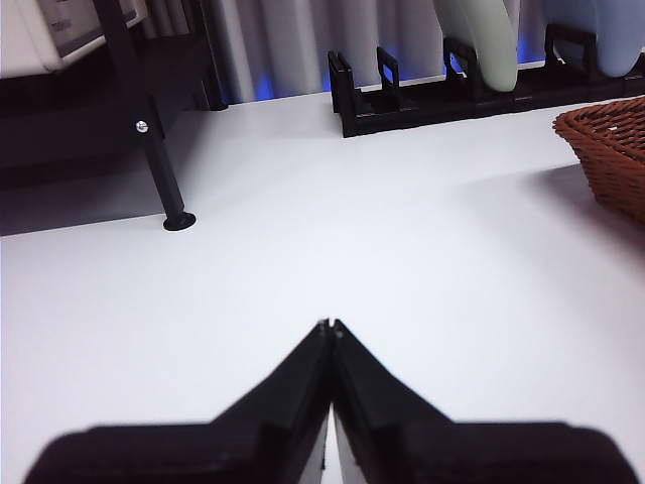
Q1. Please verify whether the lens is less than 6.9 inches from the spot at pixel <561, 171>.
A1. no

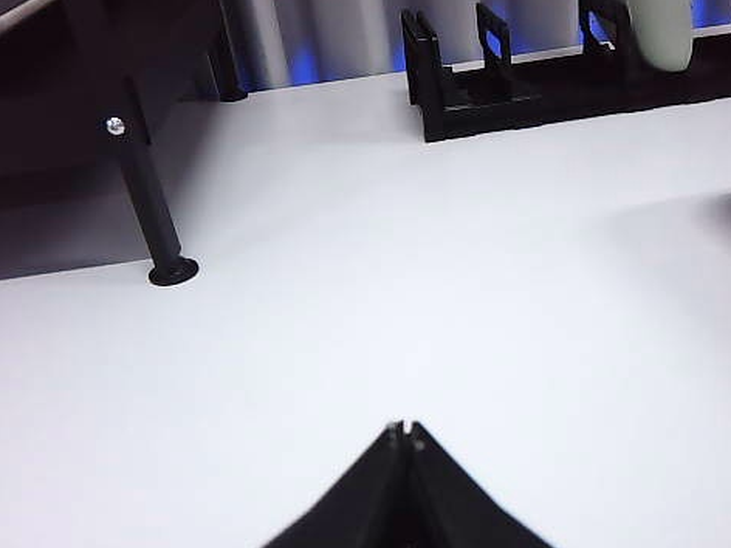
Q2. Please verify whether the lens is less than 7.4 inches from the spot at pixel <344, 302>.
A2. no

